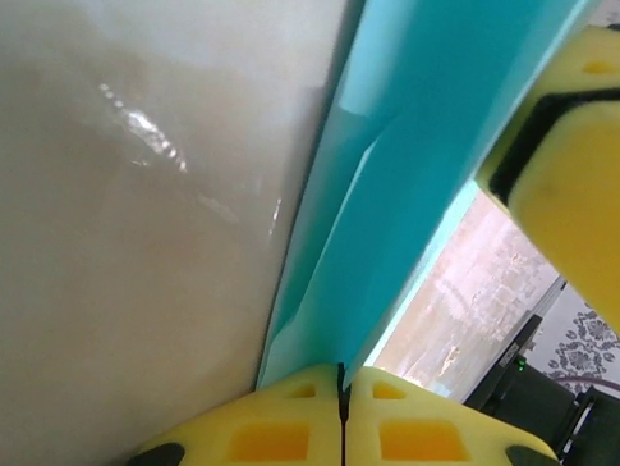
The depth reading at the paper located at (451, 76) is 5.5 cm.
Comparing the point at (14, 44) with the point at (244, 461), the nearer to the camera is the point at (14, 44).
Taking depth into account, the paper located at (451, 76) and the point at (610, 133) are 1.8 cm apart.
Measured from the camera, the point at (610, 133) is 4.9 cm away.
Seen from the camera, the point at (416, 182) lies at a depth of 6.2 cm.
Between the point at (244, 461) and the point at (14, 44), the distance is 5.2 cm.
